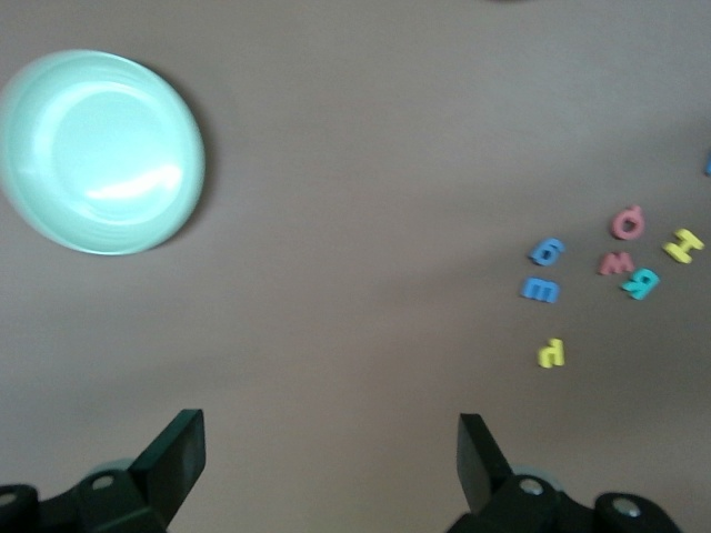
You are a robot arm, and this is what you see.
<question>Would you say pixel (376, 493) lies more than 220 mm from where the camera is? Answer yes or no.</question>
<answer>yes</answer>
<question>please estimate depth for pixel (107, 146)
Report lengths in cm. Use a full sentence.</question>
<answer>Pixel (107, 146) sits 44.8 cm from the camera.</answer>
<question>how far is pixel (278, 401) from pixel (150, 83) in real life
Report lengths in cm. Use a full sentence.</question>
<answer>As the crow flies, pixel (150, 83) to pixel (278, 401) is 37.2 cm.</answer>
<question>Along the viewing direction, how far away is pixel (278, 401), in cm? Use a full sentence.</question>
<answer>The estimated depth of pixel (278, 401) from the camera is 51.5 cm.</answer>
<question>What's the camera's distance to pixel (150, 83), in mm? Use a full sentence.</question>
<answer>The camera sees pixel (150, 83) at a depth of 427 mm.</answer>
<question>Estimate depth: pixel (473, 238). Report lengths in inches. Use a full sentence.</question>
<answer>Looking through the camera, pixel (473, 238) is about 19.3 in away.</answer>
